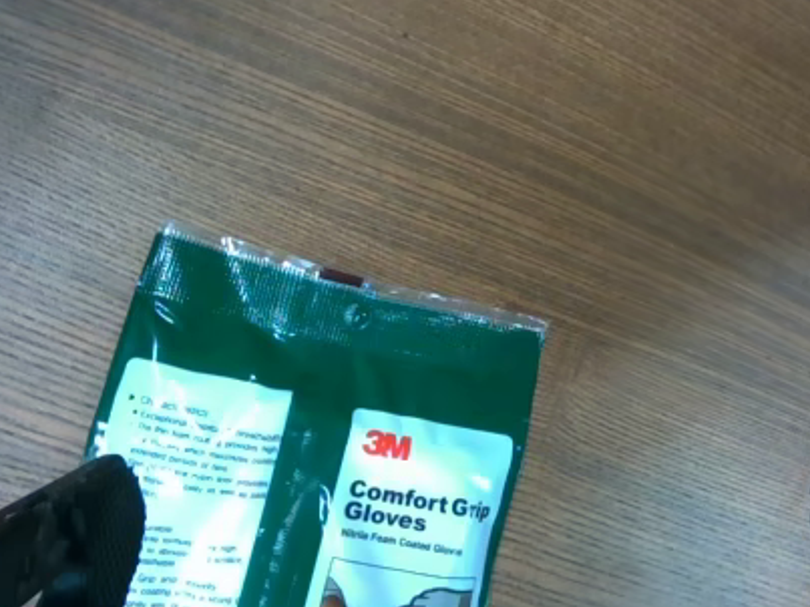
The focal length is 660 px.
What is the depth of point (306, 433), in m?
0.209
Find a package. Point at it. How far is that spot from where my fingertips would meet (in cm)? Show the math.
Where the fingertips would meet: at (475, 491), depth ≈ 9.5 cm
Package: at (316, 398), depth ≈ 21.2 cm
Forward = object depth - fingertip depth = 21.2 - 9.5 = 11.7 cm
Right of the fingertips ≈ -5.3 cm
Down from the fingertips ≈ 1.1 cm
Total distance = sqrt(forward^2 + right^2 + down^2) = sqrt(11.7^2 + (-5.3)^2 + 1.1^2) = 12.9 cm
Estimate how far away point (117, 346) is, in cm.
20.3
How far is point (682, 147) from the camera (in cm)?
27.9
